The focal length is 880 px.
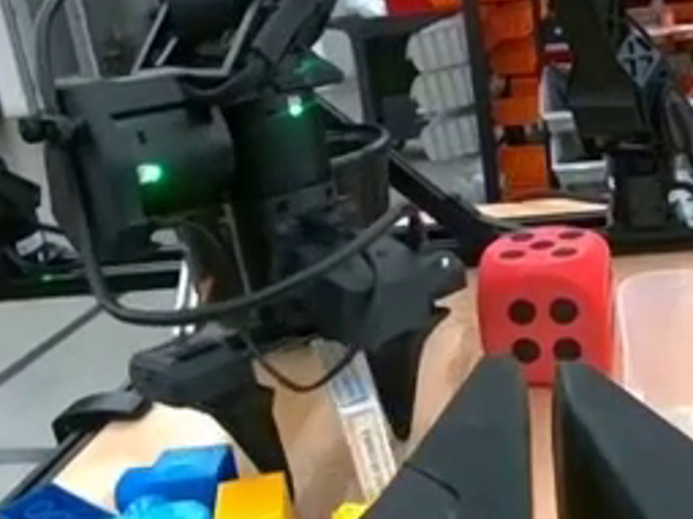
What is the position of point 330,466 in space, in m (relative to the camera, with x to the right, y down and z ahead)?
(-0.007, 0.113, 0.488)

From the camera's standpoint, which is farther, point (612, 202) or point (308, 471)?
point (612, 202)

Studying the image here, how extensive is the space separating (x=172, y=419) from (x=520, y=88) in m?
2.354

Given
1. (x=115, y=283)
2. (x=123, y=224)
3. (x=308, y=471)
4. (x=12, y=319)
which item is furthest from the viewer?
(x=12, y=319)

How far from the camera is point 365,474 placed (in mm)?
446

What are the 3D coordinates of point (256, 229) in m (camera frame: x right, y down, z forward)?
(-0.041, -0.014, 0.424)

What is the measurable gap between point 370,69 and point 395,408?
3344 mm

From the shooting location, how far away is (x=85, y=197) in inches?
14.95

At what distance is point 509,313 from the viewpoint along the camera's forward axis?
20.39 inches

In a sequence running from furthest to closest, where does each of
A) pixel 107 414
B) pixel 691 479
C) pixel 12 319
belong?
pixel 12 319 > pixel 107 414 > pixel 691 479

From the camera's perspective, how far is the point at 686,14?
2219 millimetres

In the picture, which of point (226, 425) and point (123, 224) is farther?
point (226, 425)

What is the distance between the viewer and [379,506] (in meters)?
0.068

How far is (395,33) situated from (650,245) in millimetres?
2962

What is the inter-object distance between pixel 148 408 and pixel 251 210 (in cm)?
23.1

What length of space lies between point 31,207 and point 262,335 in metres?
0.516

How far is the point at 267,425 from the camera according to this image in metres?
0.440

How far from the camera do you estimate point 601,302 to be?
50.3 cm

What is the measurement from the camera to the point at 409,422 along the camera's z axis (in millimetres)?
501

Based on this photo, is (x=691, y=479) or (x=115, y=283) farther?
(x=115, y=283)

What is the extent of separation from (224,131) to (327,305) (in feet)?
0.300

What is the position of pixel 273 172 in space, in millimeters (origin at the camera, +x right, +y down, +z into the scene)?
(-32, -41, 414)

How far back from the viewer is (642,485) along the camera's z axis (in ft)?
0.227
